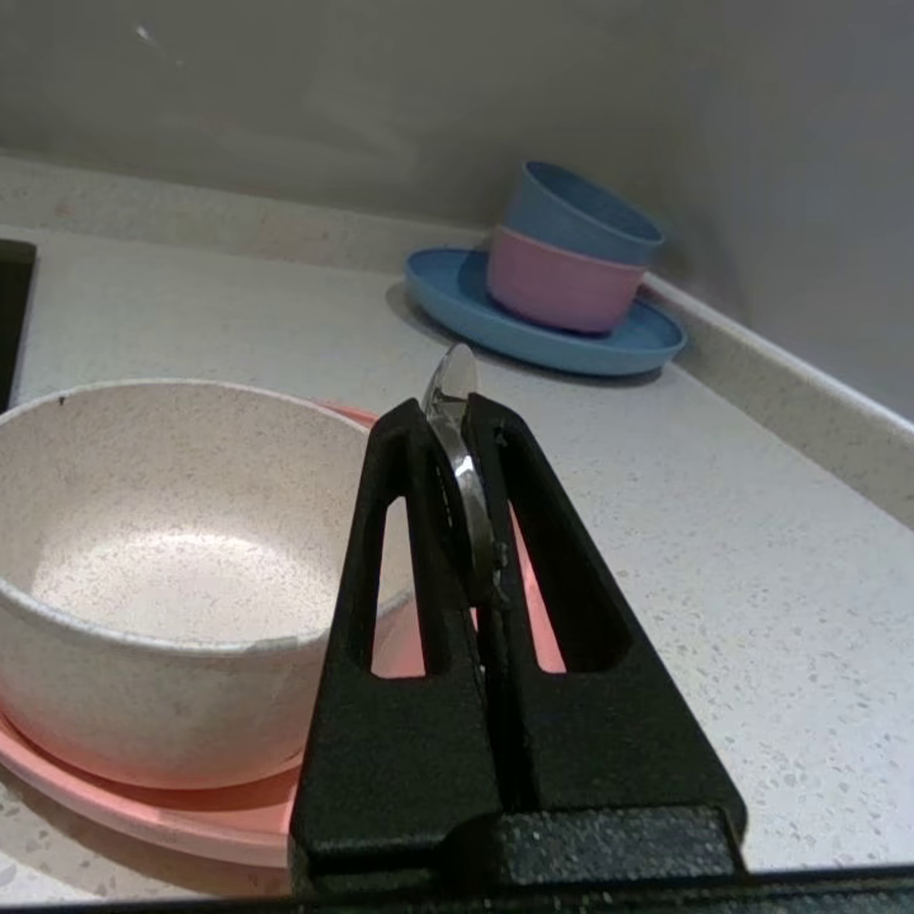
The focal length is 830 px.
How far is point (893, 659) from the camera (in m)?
0.320
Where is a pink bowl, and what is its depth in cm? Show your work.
Location: (566, 290)
Opposite edges: (488, 265), (631, 306)
Size in the image = sqrt((631 - 488)^2 + (306 - 265)^2) = 149 px
Actual size: about 10.9 cm
Depth = focal length * actual size / size in the image = 830 * 10.9 / 149 = 60.7 cm
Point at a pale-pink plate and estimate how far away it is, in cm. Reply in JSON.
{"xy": [126, 808], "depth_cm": 15.4}
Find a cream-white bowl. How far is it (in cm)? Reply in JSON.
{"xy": [149, 496], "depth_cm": 25.8}
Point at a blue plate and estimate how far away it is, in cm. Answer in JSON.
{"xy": [599, 363], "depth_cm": 53.3}
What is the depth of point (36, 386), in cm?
36.5
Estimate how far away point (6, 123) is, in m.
0.546
